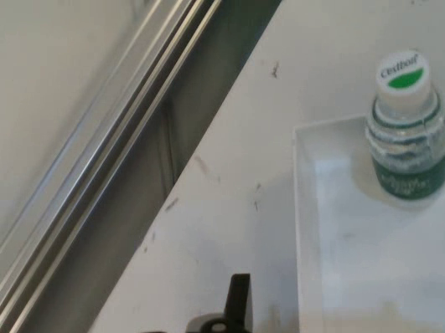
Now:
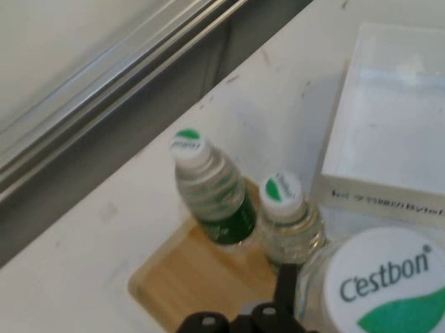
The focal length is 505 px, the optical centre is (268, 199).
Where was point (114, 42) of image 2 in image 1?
[33, 188]
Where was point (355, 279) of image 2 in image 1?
out of view
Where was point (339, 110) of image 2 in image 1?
[296, 245]
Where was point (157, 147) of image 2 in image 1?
[107, 316]
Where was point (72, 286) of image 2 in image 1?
out of view
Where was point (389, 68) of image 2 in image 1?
[347, 151]
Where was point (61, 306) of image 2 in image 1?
out of view
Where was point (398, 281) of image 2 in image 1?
out of view
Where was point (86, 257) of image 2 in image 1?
out of view
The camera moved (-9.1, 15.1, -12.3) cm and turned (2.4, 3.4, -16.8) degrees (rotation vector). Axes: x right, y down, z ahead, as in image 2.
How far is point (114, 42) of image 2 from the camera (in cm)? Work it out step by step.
In image 1: (33, 188)
Lens distortion: small
Without the rotation = (33, 188) rotated by (-2.4, -3.4, 16.8) degrees = (7, 135)
Shift in x = 7 - 114 = -107 px
Pixels from centre = 7 - 268 = -261 px
Depth = (focal length · move right - pixels from centre · move ahead) / shift = (505 · (-9.1) - (-261) · (-12.3)) / (-107) = (-4595.5 - 3210.3) / (-107) = -7805.8 / (-107) = 73.0 cm
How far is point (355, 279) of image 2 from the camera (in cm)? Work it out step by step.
In image 1: out of view, so can't triangulate
Estimated depth ≈ 14.8 cm
